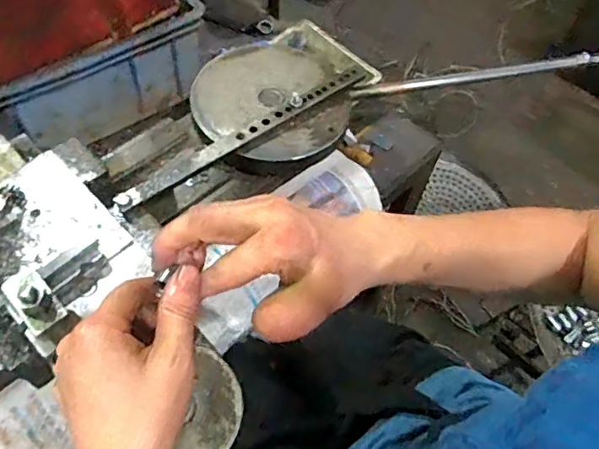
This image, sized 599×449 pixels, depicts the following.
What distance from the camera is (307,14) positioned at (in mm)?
2219

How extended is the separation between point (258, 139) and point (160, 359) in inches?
14.76

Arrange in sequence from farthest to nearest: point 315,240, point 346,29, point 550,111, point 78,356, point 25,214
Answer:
1. point 346,29
2. point 550,111
3. point 25,214
4. point 315,240
5. point 78,356

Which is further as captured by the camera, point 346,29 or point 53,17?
point 346,29

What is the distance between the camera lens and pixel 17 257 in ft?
1.543

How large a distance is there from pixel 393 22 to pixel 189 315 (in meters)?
2.193

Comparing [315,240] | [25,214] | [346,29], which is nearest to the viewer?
[315,240]

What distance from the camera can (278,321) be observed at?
1.024 feet

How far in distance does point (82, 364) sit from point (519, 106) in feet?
6.261

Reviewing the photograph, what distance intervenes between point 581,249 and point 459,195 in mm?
1334

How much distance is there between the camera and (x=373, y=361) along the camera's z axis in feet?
2.113

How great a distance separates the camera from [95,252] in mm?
460

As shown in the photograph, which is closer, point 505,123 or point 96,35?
point 96,35

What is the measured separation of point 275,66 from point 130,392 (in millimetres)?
517

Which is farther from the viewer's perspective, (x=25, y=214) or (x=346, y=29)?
(x=346, y=29)

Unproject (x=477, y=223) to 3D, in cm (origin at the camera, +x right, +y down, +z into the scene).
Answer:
(13.0, -0.1, 40.1)

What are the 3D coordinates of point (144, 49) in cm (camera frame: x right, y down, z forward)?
(-20.6, -23.2, 73.0)

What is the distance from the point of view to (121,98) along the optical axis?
763 millimetres

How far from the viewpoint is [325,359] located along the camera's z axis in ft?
2.093

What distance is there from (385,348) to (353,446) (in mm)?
126

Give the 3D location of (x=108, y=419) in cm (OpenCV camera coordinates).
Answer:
(-9.5, 9.6, 27.2)

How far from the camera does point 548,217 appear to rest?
1.350 feet

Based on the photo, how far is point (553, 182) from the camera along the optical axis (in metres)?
1.970
